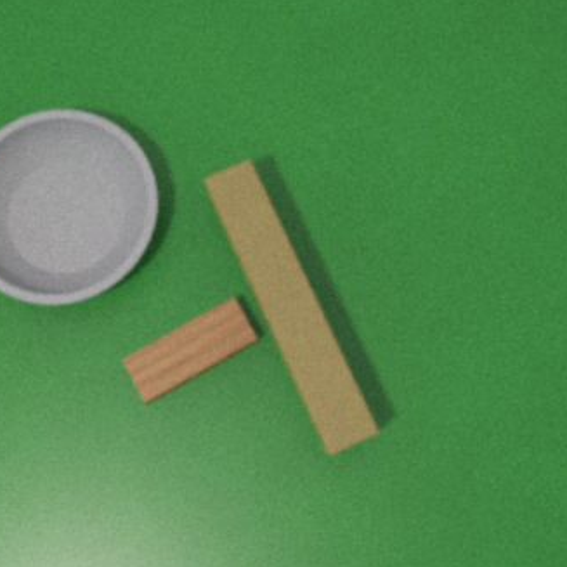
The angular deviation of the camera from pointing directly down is 10 deg.
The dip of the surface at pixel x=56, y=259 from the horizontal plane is 0 deg.
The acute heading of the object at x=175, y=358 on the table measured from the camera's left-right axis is 30 deg.
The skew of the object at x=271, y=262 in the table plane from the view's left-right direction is 65 deg.
